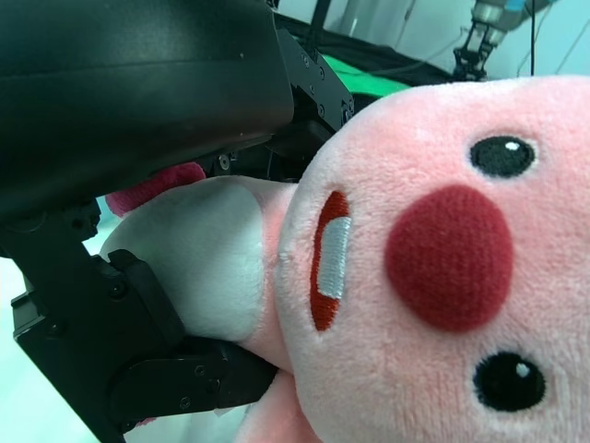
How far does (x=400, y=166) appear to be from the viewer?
73mm

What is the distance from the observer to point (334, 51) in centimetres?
84.3

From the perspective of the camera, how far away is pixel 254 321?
0.09 m

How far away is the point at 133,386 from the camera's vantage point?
83 millimetres

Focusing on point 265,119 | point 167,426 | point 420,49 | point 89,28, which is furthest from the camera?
point 420,49

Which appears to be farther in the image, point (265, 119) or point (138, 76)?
point (265, 119)

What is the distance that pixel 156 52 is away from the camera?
6.3 centimetres

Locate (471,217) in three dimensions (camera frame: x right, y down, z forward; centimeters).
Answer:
(3.0, -0.1, 6.4)

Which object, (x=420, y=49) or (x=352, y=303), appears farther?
(x=420, y=49)

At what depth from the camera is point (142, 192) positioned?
103 millimetres

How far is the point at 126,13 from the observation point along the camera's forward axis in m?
0.06

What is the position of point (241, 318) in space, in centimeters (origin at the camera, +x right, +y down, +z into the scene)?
(-1.5, 2.5, 9.3)

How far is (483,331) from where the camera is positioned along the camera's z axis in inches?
2.44

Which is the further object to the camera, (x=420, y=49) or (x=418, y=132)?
(x=420, y=49)

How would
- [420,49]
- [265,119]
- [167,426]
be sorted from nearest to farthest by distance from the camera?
[265,119] < [167,426] < [420,49]

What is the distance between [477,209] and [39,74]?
0.07 metres

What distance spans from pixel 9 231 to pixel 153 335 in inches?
1.43

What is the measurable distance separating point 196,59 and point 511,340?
0.07 meters

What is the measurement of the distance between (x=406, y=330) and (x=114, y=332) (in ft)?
0.21

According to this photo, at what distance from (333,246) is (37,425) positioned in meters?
0.22

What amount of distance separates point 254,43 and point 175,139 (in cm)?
2.9

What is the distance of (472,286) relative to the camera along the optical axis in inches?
2.42

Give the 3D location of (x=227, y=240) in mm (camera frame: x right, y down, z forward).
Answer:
(-18, 5, 93)
